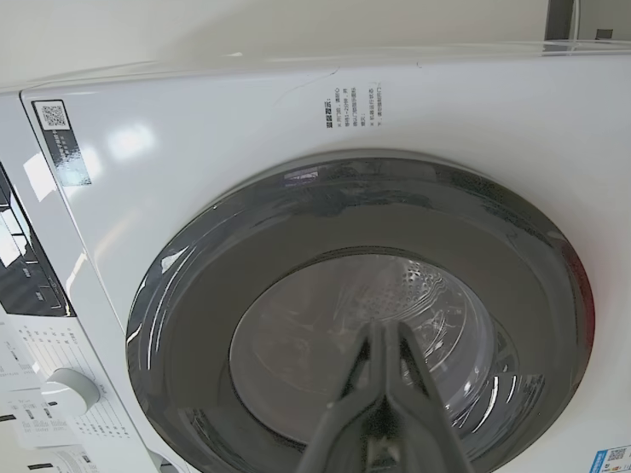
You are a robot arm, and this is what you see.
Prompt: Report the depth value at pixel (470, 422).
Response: About 502 millimeters

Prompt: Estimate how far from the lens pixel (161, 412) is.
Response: About 495 millimeters

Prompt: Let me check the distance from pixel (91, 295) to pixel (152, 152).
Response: About 183 millimeters

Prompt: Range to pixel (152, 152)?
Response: About 423 millimeters

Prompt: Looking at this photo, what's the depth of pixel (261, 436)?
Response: About 539 millimeters

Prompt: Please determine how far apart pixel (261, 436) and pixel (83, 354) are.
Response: About 235 millimeters

